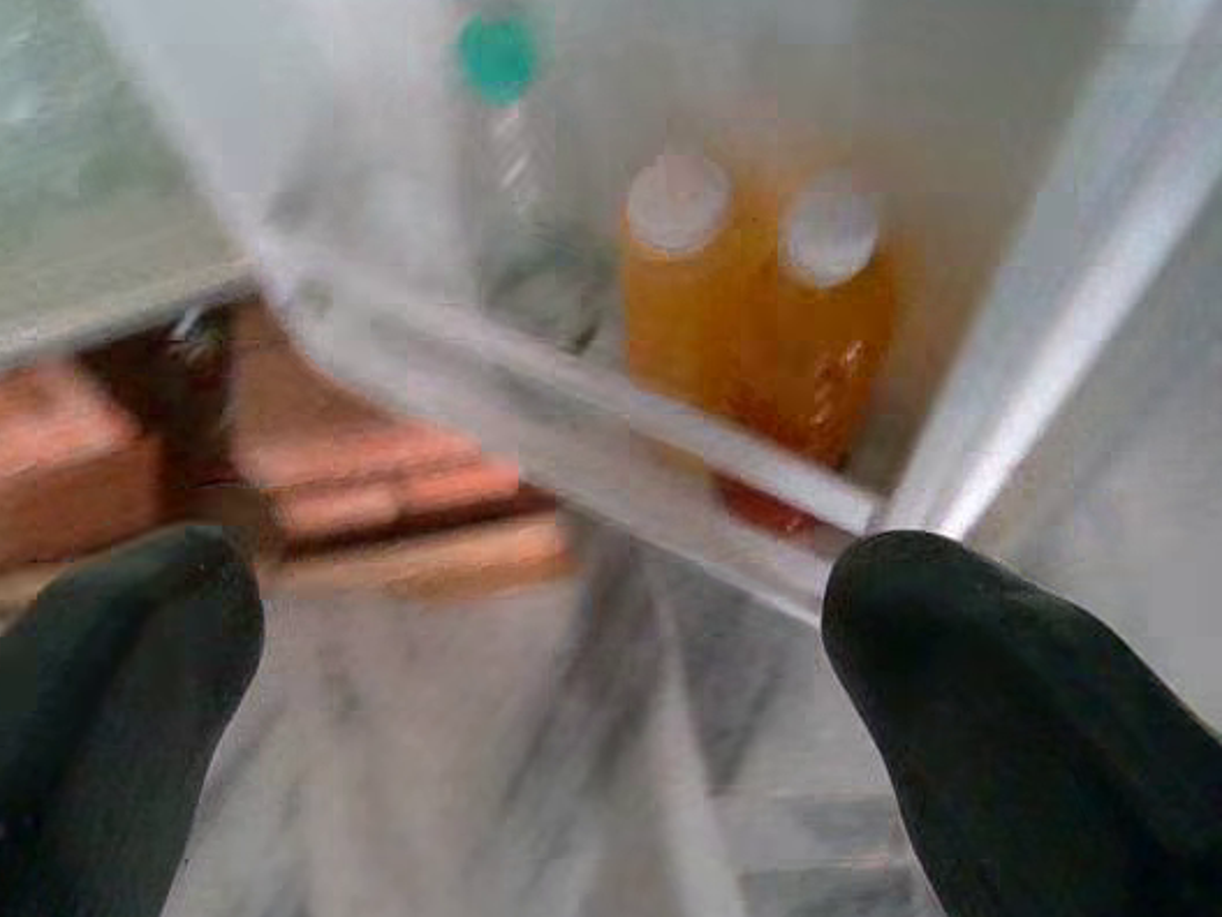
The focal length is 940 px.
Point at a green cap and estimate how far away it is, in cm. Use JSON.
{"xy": [498, 45], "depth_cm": 38.2}
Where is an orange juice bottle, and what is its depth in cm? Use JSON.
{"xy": [822, 304], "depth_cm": 32.6}
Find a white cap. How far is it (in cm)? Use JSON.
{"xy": [679, 200], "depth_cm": 33.8}
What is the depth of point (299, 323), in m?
0.48
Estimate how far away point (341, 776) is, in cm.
75.0
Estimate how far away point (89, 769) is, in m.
0.07
